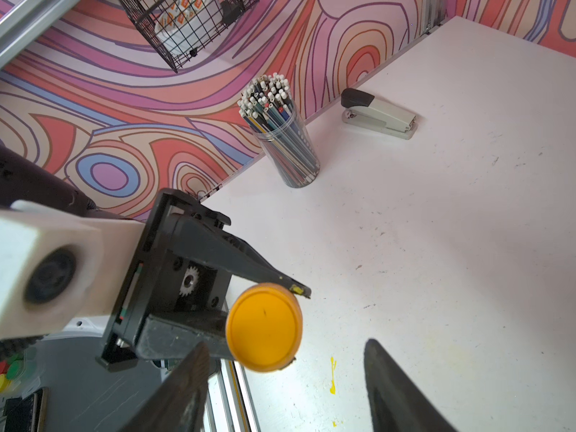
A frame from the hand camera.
The spot at pixel (409, 292) — depth, in millimetres?
341 mm

Camera-to-spot at pixel (433, 384) range, in millimetres?
291 mm

Of the two, the spot at pixel (261, 319) and the spot at pixel (198, 294), which one is farther back?
The spot at pixel (198, 294)

Estimate depth: the spot at pixel (75, 127). (in millimetres)
454 mm

How far does the spot at pixel (294, 409) lie from the point of view of this shot, in millimetres?
335 mm

Could you tell me how far apart the spot at pixel (198, 294) and the spot at pixel (261, 319) really are, in millimetres?
90 mm

